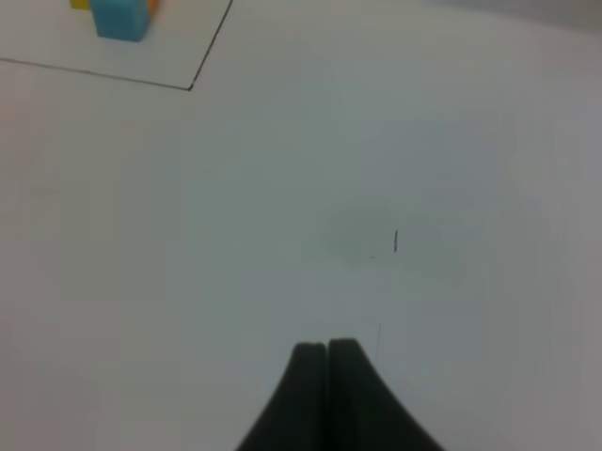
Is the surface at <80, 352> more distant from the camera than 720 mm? No.
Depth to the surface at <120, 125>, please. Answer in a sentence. The depth is 486 mm.
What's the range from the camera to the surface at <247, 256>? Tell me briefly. Maybe 417 mm.
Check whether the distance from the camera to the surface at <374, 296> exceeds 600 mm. No.
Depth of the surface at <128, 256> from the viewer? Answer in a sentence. The depth is 409 mm.
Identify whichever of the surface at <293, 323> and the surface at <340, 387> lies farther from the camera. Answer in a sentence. The surface at <293, 323> is further away.
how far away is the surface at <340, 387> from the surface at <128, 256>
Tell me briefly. Around 338 mm, point to point.
